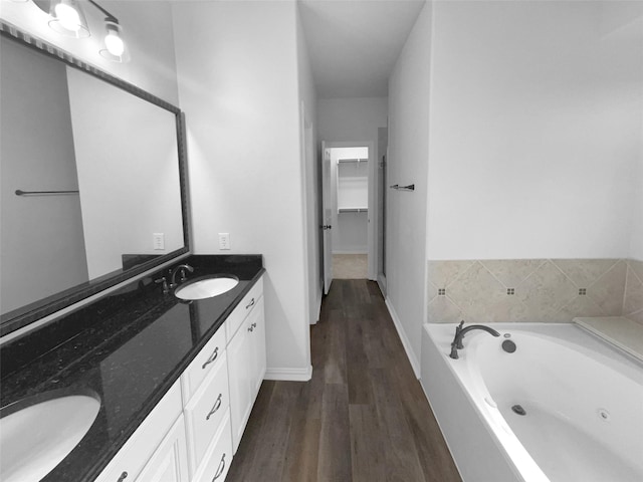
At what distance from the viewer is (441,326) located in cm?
217

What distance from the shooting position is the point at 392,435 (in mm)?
1811

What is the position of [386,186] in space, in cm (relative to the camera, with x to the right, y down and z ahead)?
(87, -74, 416)

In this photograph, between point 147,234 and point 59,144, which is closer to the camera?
point 59,144

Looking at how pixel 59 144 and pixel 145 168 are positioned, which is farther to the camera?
pixel 145 168

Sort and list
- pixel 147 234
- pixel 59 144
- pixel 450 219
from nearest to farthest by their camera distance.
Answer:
pixel 59 144 → pixel 147 234 → pixel 450 219

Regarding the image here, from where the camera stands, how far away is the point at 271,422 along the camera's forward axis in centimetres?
193

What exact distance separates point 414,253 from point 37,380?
87.7 inches

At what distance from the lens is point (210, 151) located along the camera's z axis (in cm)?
213

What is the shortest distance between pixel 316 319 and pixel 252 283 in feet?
5.43

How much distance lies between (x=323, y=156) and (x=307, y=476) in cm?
317

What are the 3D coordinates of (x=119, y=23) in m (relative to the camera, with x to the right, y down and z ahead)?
(-1.01, -1.08, 1.53)

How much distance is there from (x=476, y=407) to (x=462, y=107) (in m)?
1.75

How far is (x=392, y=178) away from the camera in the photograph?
11.4ft

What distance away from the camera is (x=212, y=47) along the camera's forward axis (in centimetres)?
204

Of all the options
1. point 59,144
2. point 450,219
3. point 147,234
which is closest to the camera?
point 59,144

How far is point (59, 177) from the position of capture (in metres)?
1.21

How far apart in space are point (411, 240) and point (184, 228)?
5.71 ft

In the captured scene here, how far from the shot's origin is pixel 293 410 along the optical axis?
2.03m

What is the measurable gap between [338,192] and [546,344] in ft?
16.9

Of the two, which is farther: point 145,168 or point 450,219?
point 450,219

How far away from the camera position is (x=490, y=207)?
2092 mm

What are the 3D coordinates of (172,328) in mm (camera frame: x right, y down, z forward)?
(-614, 362, 1270)
